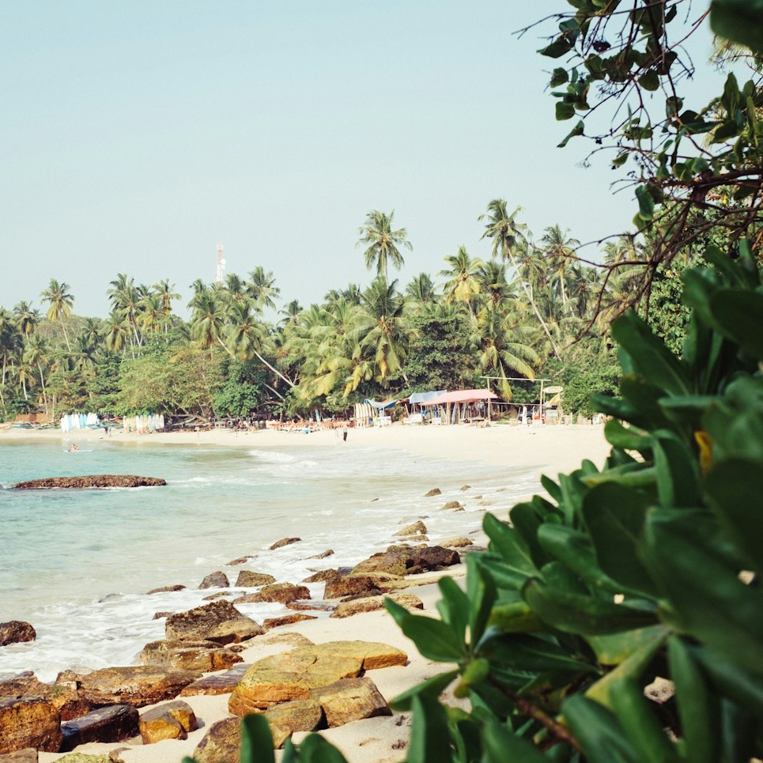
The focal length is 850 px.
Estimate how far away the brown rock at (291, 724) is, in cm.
451.6
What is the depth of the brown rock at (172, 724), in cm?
532.8
